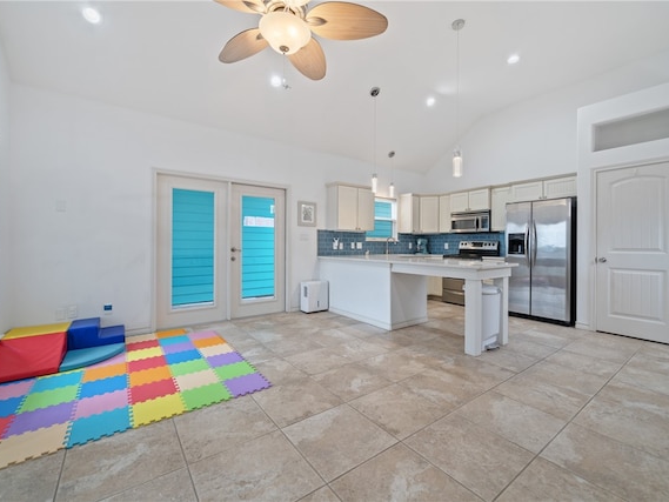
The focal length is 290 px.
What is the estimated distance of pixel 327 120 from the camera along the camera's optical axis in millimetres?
4763

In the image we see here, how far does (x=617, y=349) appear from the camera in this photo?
316 centimetres

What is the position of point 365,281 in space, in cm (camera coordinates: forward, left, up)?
(428, -45, -44)

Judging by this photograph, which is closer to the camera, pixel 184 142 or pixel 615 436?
pixel 615 436

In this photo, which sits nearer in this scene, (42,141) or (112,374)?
(112,374)

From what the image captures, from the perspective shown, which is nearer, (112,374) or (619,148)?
(112,374)

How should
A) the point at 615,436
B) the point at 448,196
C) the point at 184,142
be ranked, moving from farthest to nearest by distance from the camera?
the point at 448,196 → the point at 184,142 → the point at 615,436

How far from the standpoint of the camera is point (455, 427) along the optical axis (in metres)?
1.83

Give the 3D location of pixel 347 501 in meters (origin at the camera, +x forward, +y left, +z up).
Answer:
(1.30, -0.06, -1.11)

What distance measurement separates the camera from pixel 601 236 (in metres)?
3.76

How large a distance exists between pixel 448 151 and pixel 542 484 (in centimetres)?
625

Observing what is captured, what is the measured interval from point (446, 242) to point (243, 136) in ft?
15.4

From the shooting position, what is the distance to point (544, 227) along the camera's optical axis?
429 centimetres

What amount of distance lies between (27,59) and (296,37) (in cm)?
306

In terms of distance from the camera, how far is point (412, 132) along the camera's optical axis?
18.4 ft

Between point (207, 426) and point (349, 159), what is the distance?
497 centimetres

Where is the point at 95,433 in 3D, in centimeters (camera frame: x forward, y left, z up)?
(181, 145, -110)

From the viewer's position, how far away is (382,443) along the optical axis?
169cm

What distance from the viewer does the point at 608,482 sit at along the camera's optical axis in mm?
1398

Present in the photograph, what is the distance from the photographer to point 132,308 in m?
3.76

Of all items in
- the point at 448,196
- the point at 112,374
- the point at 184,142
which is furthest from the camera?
the point at 448,196

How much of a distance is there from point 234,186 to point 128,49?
1908 mm

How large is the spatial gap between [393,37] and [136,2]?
2.70 m
